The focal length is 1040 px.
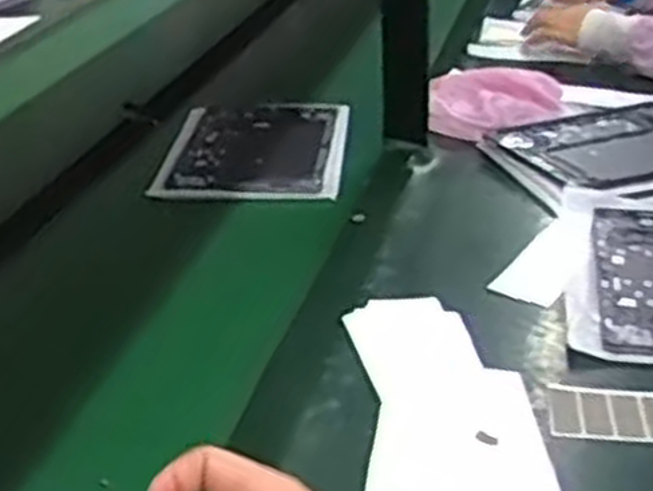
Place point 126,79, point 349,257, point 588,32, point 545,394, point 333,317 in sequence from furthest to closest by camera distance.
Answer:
point 126,79, point 588,32, point 349,257, point 333,317, point 545,394

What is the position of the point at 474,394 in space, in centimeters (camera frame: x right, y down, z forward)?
(10.6, 10.6, 74.1)

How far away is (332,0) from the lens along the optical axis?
192.5 centimetres

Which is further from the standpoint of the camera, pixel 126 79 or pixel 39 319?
pixel 126 79

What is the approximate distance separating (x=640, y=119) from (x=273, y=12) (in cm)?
84.3

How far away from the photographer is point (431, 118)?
3.817ft

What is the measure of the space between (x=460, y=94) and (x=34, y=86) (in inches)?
25.31

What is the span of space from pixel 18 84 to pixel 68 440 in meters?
0.660

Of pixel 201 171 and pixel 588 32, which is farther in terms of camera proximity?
pixel 588 32

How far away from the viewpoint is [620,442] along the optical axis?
692 mm

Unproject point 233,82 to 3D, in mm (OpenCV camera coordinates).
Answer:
(-168, -295, 1906)

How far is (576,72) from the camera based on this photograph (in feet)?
4.516

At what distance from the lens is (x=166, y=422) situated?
1.032 metres

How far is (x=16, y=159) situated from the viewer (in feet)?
4.825

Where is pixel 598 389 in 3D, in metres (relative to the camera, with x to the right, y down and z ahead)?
(0.197, 0.104, 0.746)

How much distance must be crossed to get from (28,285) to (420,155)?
16.86 inches

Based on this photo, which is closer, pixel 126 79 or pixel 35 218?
pixel 35 218

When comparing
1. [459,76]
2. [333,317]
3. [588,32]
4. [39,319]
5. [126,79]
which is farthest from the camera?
[126,79]

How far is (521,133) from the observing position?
1143 millimetres

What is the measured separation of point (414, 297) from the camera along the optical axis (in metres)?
0.857

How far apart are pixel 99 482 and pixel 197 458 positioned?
560 mm

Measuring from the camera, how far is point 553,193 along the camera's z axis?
1.026m

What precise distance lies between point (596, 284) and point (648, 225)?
0.127 meters
